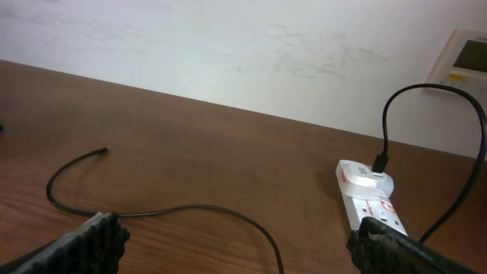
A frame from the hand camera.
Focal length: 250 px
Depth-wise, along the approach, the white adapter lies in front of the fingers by 8.3 inches.
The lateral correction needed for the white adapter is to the right.
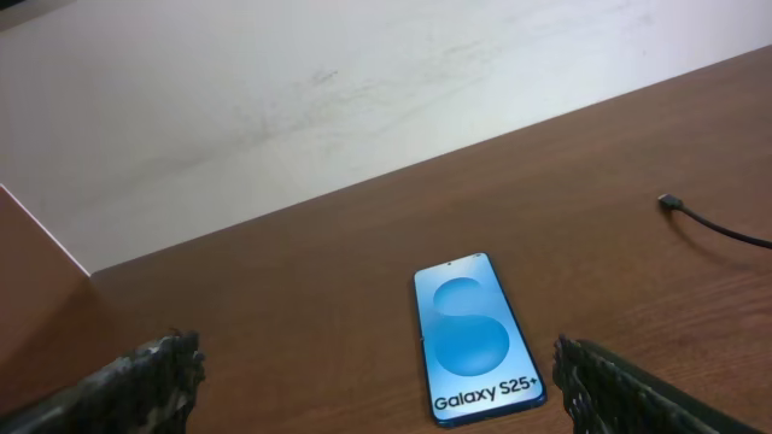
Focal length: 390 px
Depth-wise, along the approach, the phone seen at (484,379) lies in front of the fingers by 4.8 inches.
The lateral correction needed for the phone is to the right.
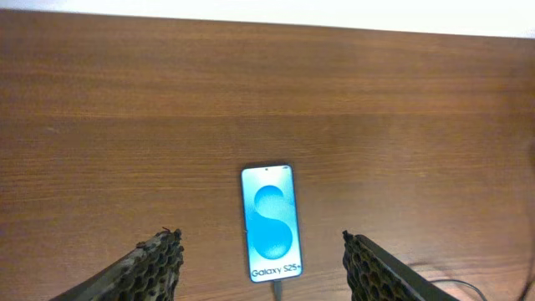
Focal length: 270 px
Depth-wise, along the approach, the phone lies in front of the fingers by 9.4 inches.
